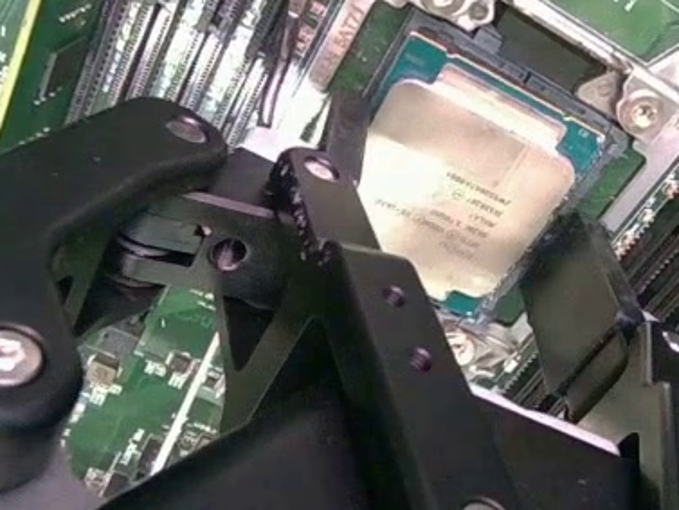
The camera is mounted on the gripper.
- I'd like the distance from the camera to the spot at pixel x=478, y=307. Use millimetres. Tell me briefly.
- Relative to the camera, the spot at pixel x=478, y=307 sits at a depth of 164 millimetres.
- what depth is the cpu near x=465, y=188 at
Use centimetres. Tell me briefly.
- The distance from the camera to the cpu near x=465, y=188 is 14.6 centimetres.
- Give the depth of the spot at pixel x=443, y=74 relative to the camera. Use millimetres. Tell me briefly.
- The estimated depth of the spot at pixel x=443, y=74 from the camera is 136 millimetres.
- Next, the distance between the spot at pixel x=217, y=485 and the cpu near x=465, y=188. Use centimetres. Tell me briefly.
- The distance from the spot at pixel x=217, y=485 to the cpu near x=465, y=188 is 9.5 centimetres.
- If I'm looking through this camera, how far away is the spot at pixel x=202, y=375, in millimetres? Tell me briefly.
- From the lens, the spot at pixel x=202, y=375 is about 192 millimetres away.
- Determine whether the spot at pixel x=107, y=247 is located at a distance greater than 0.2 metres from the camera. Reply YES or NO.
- NO
